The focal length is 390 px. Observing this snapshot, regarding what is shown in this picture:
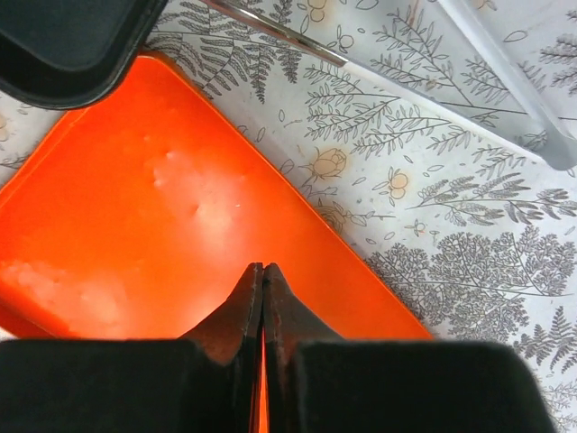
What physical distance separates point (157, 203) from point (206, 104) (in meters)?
0.066

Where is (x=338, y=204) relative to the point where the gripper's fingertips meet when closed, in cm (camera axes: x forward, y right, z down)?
(9.2, 4.0, -2.7)

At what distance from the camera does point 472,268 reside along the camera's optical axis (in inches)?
10.75

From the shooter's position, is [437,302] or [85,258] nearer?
[85,258]

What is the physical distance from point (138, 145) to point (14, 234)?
0.100 m

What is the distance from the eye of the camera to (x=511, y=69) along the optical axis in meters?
0.213

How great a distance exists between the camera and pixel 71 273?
244 millimetres

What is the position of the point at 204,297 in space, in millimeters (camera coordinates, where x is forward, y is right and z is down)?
(262, -58, 55)

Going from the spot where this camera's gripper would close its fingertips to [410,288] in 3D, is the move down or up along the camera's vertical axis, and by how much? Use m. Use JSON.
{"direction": "down", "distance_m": 0.030}

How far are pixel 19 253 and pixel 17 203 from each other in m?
0.035

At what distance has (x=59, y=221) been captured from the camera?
0.227 m

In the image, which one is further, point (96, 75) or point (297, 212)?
point (297, 212)

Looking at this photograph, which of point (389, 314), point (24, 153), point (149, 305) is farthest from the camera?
point (389, 314)

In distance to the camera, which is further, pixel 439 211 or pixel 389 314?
pixel 389 314

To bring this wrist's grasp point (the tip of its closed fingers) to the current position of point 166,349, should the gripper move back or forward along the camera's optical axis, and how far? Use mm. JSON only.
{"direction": "back", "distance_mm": 115}

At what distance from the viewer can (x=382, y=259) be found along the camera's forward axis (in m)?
0.262

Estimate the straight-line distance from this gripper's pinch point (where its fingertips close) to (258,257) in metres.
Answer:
0.104

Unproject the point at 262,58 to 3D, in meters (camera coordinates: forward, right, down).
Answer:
(0.198, -0.013, -0.080)

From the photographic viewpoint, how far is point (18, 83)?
0.171 m

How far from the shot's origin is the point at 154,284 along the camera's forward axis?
254 mm

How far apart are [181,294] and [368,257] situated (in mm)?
127

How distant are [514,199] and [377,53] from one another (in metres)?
0.130

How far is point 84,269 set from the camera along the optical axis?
9.58 inches

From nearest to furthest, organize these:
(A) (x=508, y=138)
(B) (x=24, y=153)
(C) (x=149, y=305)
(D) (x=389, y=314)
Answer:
1. (B) (x=24, y=153)
2. (A) (x=508, y=138)
3. (C) (x=149, y=305)
4. (D) (x=389, y=314)

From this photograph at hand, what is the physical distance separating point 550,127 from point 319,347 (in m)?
0.254

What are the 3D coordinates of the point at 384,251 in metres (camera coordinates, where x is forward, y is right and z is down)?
(0.259, 0.063, 0.023)

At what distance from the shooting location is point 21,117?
0.650 ft
